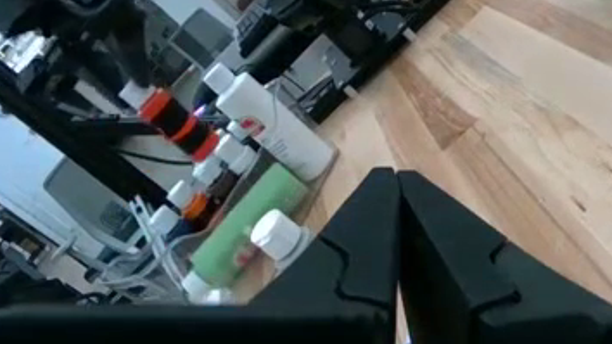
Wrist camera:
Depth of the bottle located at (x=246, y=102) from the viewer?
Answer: 594 mm
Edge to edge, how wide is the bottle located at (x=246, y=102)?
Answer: 46 mm
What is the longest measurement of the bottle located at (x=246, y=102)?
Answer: 166 mm
